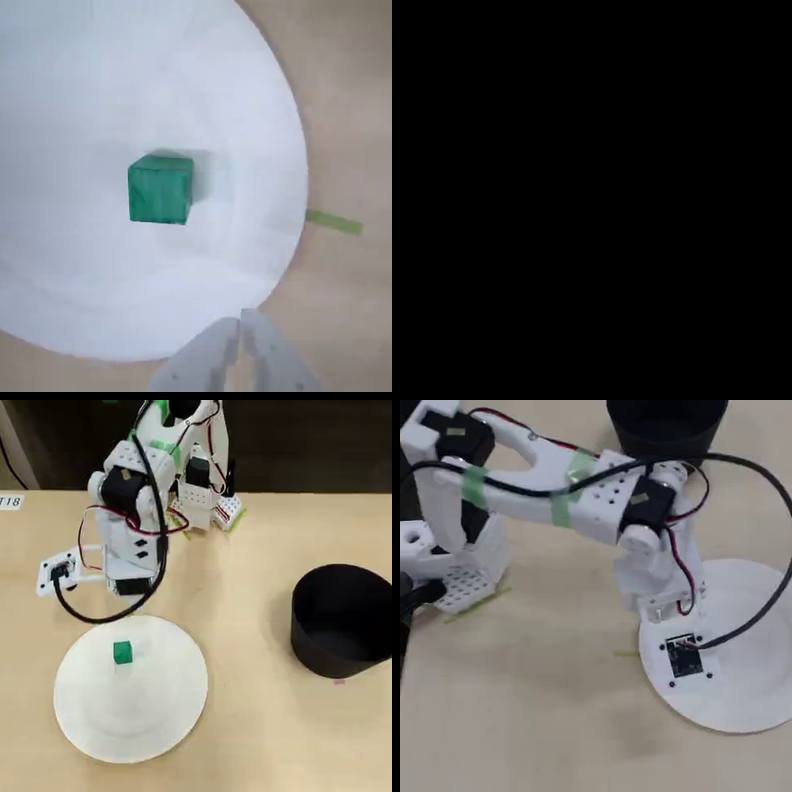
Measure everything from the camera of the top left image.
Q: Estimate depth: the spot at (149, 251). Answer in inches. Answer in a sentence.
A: The camera sees the spot at (149, 251) at a depth of 5.0 in.
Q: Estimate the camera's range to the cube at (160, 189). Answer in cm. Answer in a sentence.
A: The z-distance from the camera to the cube at (160, 189) is 9.3 cm.
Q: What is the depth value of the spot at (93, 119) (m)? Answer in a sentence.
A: The spot at (93, 119) appears at a camera distance of 0.109 m.
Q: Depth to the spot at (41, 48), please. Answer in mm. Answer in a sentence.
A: The spot at (41, 48) has a depth from the camera of 100 mm.
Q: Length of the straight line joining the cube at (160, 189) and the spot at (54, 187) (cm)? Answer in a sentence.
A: The direct distance between the cube at (160, 189) and the spot at (54, 187) works out to 5.5 cm.
